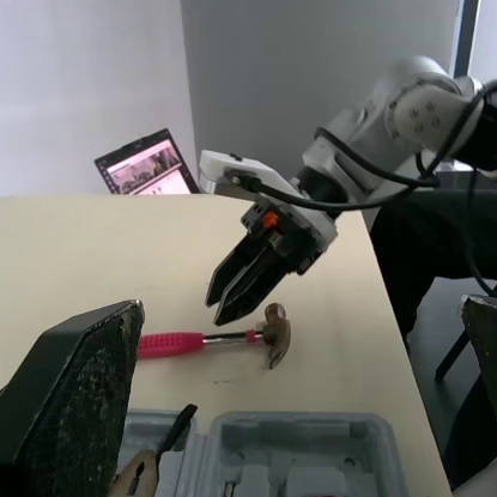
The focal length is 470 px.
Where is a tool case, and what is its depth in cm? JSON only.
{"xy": [284, 460], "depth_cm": 29.1}
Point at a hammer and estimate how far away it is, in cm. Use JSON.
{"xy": [169, 344], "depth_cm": 39.5}
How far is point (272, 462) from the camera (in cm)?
28.9
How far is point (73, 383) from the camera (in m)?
0.068
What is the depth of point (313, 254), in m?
0.356
